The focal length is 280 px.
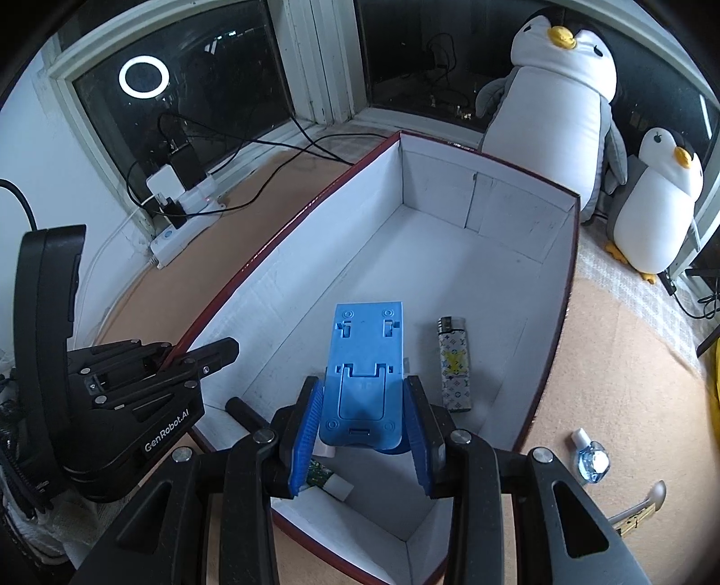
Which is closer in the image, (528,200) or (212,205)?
(528,200)

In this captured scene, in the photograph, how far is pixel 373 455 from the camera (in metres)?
0.194

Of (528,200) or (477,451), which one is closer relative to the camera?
(477,451)

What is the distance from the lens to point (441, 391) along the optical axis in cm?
21.3

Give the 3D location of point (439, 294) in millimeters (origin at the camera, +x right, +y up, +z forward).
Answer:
(74, 17, 257)

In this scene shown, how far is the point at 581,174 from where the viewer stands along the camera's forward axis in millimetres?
216

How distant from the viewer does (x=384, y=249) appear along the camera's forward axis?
0.953 feet

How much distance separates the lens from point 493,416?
0.572 feet

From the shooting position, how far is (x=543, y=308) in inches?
7.15

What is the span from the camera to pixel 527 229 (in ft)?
0.793

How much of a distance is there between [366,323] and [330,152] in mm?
399

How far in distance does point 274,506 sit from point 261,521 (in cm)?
7.6

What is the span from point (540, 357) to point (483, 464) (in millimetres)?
100

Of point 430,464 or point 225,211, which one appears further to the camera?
point 225,211

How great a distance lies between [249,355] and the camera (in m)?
0.213

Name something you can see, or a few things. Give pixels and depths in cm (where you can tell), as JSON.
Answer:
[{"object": "patterned lighter", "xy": [455, 365], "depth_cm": 21.2}, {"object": "small clear bottle", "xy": [591, 458]}, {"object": "blue plastic phone stand", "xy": [364, 378], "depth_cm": 12.3}]

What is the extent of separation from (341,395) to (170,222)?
1.324ft

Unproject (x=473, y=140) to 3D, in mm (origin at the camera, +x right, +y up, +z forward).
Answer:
(193, 296, 384)
